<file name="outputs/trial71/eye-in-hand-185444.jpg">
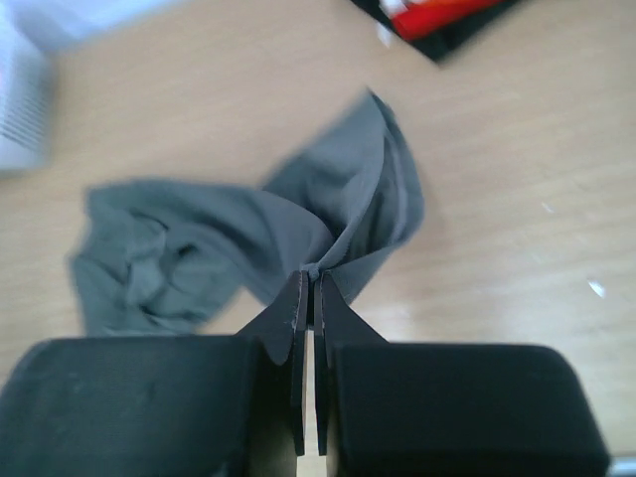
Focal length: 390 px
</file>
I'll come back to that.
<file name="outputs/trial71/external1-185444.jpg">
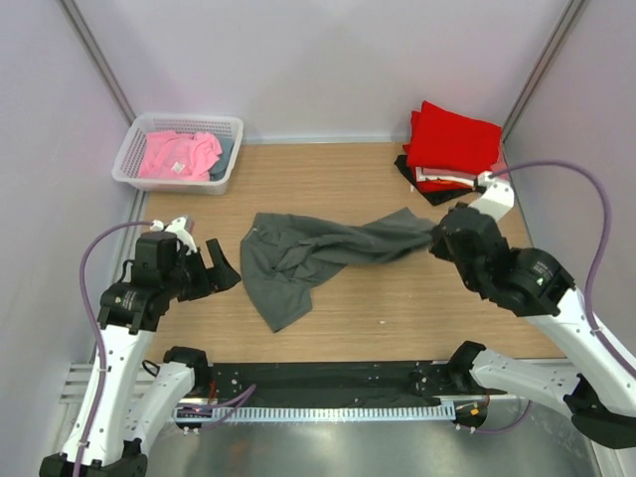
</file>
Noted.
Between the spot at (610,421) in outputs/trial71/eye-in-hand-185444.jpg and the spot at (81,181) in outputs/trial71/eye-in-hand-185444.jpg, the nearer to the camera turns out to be the spot at (610,421) in outputs/trial71/eye-in-hand-185444.jpg.
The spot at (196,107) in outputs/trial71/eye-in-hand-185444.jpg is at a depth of 0.567 m.
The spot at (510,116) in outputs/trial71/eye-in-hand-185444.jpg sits 0.433 m from the camera.
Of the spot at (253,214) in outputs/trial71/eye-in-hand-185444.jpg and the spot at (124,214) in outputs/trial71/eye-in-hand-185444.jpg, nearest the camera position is the spot at (253,214) in outputs/trial71/eye-in-hand-185444.jpg.
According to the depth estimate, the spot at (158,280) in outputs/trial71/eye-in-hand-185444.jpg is 0.487 m from the camera.
